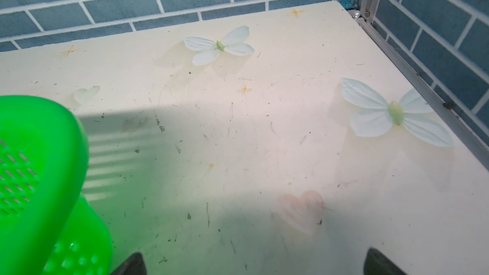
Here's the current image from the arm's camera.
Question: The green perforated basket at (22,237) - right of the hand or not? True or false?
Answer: False.

